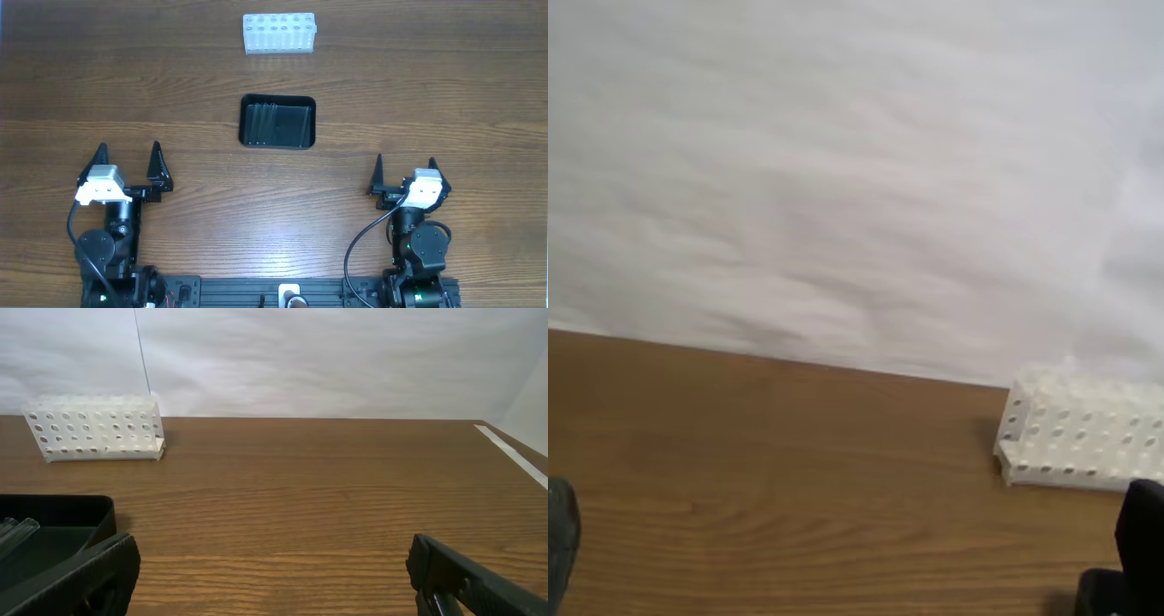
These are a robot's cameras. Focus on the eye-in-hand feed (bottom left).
<question>How big is the gap between the gripper tips and the tray at (59, 509)? Tell me briefly.</question>
<answer>Looks like 331 mm.</answer>
